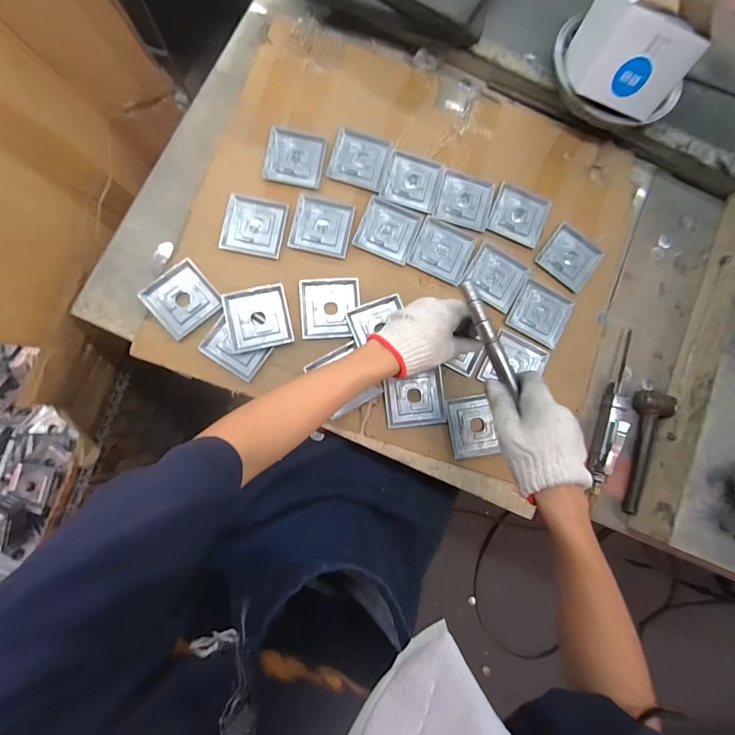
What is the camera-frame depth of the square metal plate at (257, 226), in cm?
55.0
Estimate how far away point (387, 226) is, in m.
0.569
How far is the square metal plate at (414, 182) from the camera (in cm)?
58.6
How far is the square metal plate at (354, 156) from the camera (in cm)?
57.9
